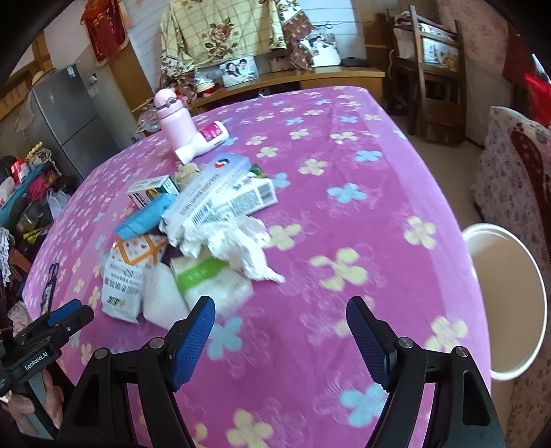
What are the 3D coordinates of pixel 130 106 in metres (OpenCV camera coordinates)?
(-1.406, -1.322, 1.327)

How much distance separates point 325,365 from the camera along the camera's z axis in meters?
0.136

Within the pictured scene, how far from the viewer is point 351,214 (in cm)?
21.2

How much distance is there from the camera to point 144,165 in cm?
48.5

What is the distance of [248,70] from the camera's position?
3.626 feet

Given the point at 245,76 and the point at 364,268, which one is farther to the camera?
the point at 245,76

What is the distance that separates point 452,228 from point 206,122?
2.177ft

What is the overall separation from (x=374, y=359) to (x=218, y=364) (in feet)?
0.428

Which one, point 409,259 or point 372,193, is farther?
point 372,193

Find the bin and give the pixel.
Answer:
(510, 310)

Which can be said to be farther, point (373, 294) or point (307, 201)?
point (307, 201)

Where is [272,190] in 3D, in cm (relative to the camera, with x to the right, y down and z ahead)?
(-0.5, -6.0, 23.0)

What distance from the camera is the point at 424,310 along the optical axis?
0.138m

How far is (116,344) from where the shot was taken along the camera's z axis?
7.09 inches

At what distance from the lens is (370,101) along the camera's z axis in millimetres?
411

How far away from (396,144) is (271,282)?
0.293 meters

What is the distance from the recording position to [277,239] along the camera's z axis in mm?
216

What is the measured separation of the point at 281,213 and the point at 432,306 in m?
0.180
